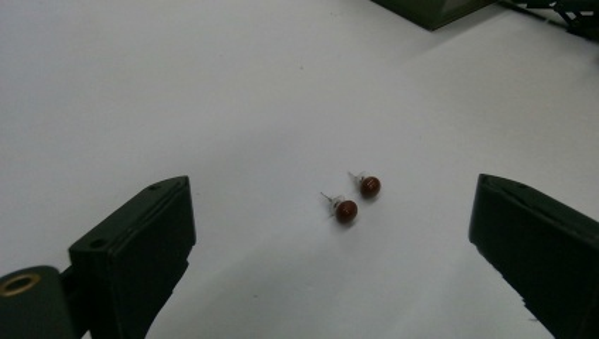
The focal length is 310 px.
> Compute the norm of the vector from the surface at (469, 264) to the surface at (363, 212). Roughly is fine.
52 mm
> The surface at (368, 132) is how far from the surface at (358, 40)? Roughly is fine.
109 mm
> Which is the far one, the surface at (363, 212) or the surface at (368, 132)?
the surface at (368, 132)
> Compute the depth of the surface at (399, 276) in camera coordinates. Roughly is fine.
133 mm
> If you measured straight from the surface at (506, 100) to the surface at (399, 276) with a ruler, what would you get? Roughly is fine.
166 mm
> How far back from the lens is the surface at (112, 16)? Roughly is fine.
253 mm
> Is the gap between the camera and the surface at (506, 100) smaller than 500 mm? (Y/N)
Y
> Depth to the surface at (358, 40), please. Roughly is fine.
256 mm
